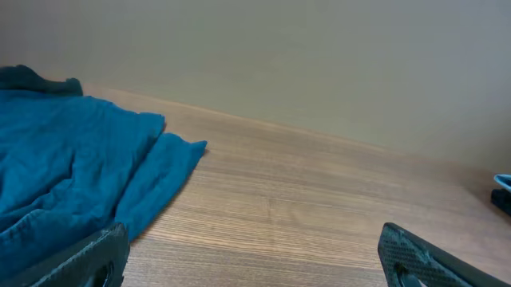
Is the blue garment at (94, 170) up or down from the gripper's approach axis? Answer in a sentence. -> You'd move down.
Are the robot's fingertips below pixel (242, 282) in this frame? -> No.
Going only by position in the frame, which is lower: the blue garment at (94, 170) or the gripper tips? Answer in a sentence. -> In the frame, the gripper tips appear lower than the blue garment at (94, 170).
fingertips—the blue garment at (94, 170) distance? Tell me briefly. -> My estimate: 0.289 m.
